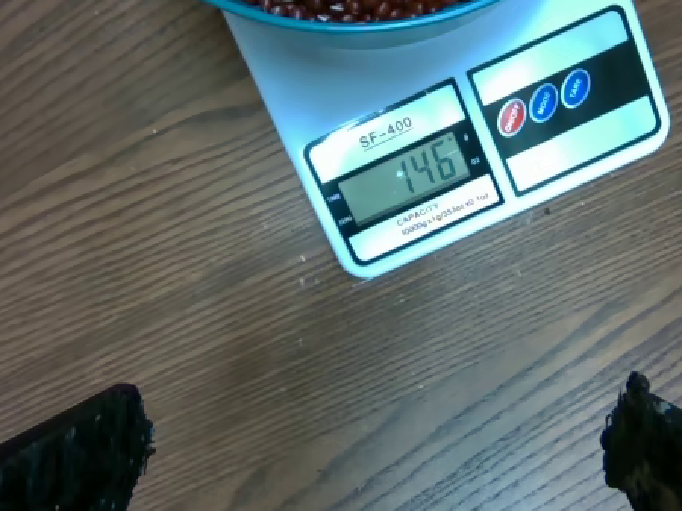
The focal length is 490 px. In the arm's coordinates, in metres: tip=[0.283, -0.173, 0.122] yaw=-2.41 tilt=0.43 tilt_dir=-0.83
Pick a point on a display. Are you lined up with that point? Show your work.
Display: pixel (428, 167)
Going straight down, the gripper lands at: (386, 306)
Gap right in the image ≈ 0.016 m
Gap up in the image ≈ 0.062 m
Image right, in the arm's axes = (cos(yaw), sin(yaw)) = (cos(-2.41), sin(-2.41)) = (-0.744, -0.668)
Image up, in the arm's axes = (-sin(yaw), cos(yaw)) = (0.668, -0.744)
Move = gap right * image right + gap up * image up = 0.016 * (-0.744, -0.668) + 0.062 * (0.668, -0.744) = (0.030, -0.057) m
Target = tip + move = (0.283, -0.173) + (0.030, -0.057) = (0.313, -0.230) m
Length of the move = sqrt(0.030^2 + (-0.057)^2) = 0.064 m
Lined up (within 0.02 m)? 0.064 >= 0.02, so no
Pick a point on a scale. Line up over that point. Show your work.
Scale: pixel (444, 129)
Going straight down, the gripper lands at: (386, 306)
Gap right in the image ≈ 0.023 m
Gap up in the image ≈ 0.077 m
Image right, in the arm's axes = (cos(yaw), sin(yaw)) = (cos(-2.41), sin(-2.41)) = (-0.744, -0.668)
Image up, in the arm's axes = (-sin(yaw), cos(yaw)) = (0.668, -0.744)
Move = gap right * image right + gap up * image up = 0.023 * (-0.744, -0.668) + 0.077 * (0.668, -0.744) = (0.034, -0.073) m
Target = tip + move = (0.283, -0.173) + (0.034, -0.073) = (0.317, -0.246) m
Length of the move = sqrt(0.034^2 + (-0.073)^2) = 0.081 m
Lined up before the move (within 0.02 m)? 0.081 >= 0.02, so no
